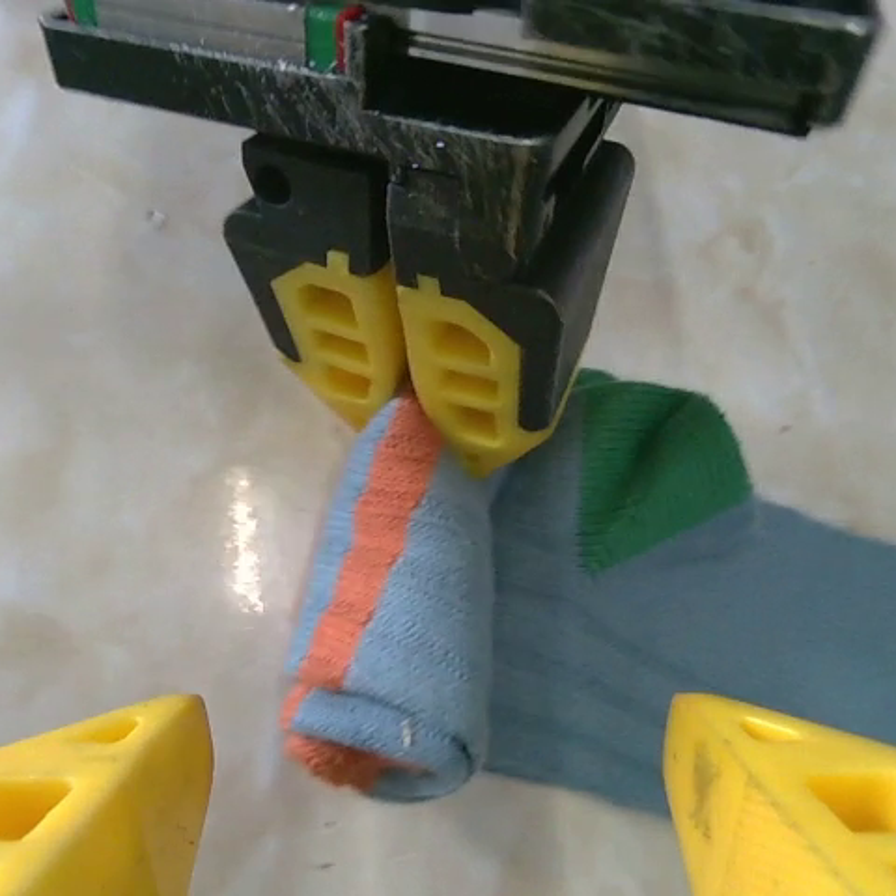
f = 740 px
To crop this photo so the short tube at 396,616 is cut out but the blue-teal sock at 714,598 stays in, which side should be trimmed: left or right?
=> left
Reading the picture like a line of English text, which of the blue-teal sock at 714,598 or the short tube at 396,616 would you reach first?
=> the short tube
